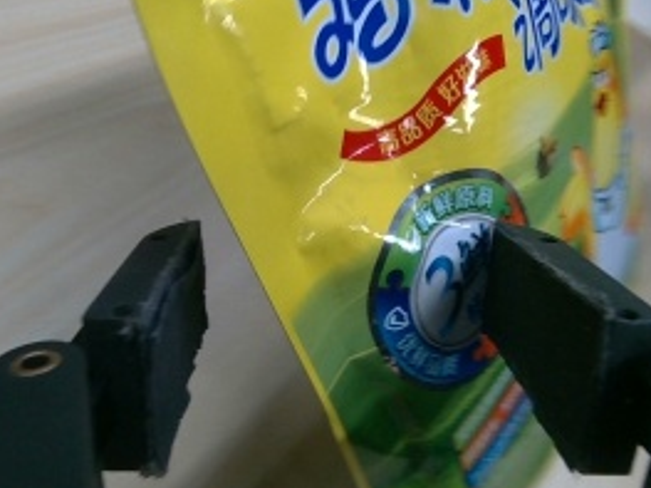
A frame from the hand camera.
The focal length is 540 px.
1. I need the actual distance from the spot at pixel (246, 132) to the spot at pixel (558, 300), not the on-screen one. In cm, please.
around 5.7 cm
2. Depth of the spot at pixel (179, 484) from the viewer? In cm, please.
around 13.3 cm
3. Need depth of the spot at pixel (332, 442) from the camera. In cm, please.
around 15.4 cm
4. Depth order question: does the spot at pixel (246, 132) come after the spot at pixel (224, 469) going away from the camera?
no
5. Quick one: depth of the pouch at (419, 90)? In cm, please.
around 9.0 cm
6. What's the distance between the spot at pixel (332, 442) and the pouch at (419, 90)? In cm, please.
around 10.5 cm
